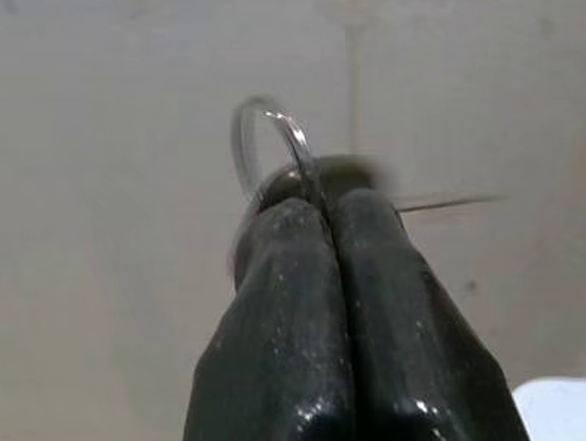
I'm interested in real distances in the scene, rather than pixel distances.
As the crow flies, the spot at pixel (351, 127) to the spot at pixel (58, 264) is 439 mm.
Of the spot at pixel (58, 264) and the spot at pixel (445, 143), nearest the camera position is the spot at pixel (445, 143).
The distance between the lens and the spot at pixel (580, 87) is 569 mm.
